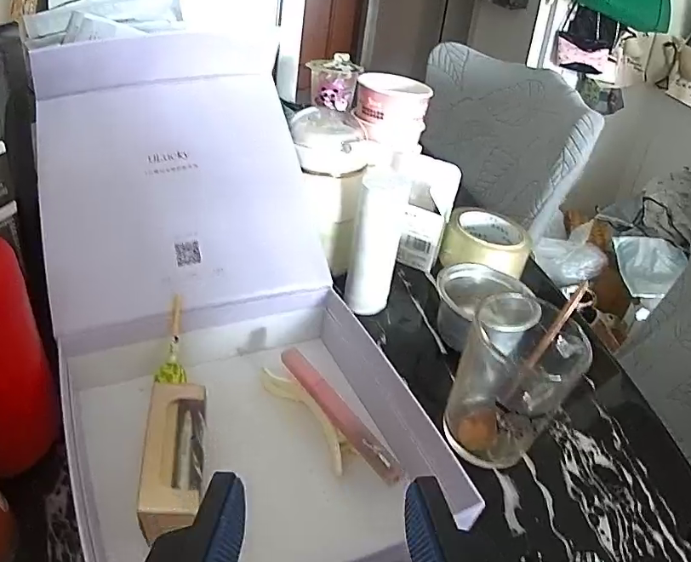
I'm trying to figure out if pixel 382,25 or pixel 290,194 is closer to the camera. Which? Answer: Pixel 290,194.
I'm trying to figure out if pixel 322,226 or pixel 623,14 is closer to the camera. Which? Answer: Pixel 322,226.
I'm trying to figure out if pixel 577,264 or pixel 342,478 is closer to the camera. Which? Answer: Pixel 342,478.
